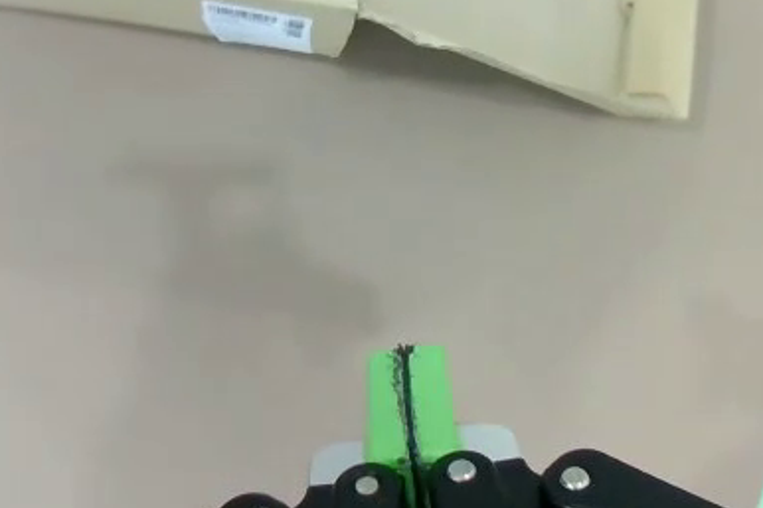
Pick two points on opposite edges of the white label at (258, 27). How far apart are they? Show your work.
Actual size ≈ 5.3 cm
Endpoints: (203, 18), (310, 36)
Size in pixels = √((310 - 203)² + (36 - 18)²) = 109 px
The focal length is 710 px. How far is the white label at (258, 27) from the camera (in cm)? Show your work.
Depth = focal length · actual size / size in pixels = 710 · 5.3 / 109 = 34.5 cm
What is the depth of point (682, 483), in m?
0.435
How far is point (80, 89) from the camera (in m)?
0.378
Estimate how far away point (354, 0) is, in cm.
28.2
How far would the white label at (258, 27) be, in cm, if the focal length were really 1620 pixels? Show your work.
Depth = focal length · actual size / size in pixels = 1620 · 5.3 / 109 = 78.8 cm
